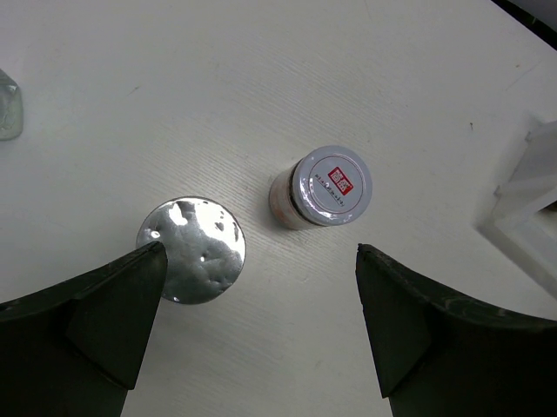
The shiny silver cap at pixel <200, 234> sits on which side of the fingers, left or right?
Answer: Left, as far as I can tell.
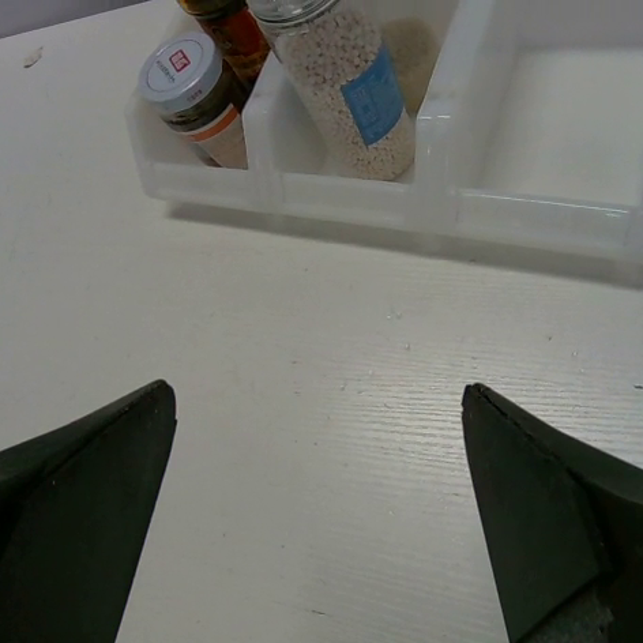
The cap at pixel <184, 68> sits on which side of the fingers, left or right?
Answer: Left, as far as I can tell.
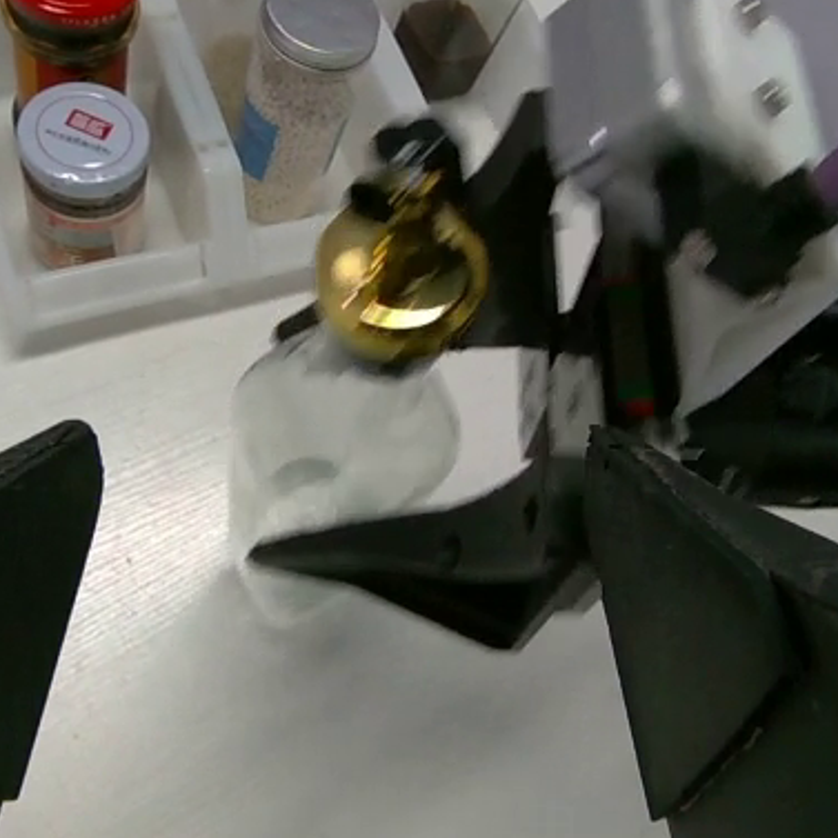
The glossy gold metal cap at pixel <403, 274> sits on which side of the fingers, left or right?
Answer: Right, as far as I can tell.
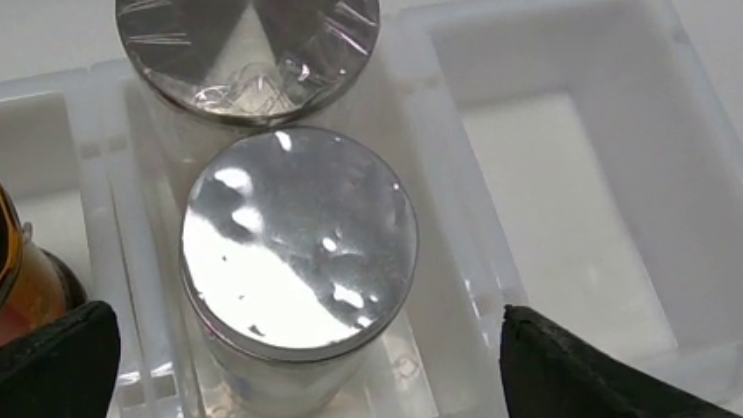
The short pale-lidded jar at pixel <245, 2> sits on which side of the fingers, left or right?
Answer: Left, as far as I can tell.
